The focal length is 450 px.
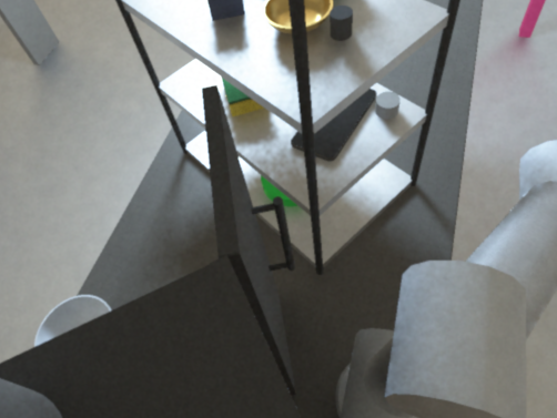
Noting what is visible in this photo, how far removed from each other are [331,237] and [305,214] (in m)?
0.065

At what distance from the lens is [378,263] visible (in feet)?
2.544

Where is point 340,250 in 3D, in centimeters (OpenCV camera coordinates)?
(10.5, 7.0, 78.6)

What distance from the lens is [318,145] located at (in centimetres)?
66.9

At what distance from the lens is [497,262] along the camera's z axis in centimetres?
40.4

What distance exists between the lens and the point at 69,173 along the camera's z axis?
176.4 cm

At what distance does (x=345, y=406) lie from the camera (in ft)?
1.755

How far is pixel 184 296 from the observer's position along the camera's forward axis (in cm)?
27.6

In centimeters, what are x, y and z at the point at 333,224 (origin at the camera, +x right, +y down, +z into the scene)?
(9.7, 2.7, 80.5)

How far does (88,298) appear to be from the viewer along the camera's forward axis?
752 millimetres

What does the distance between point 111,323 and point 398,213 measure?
2.088 ft

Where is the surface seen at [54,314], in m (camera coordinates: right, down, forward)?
(-0.371, 0.174, 0.746)

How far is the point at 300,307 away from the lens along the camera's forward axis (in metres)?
0.749

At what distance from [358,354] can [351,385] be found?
3.6 cm

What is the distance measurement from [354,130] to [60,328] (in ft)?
1.905

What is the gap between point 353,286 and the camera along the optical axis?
75.9 centimetres
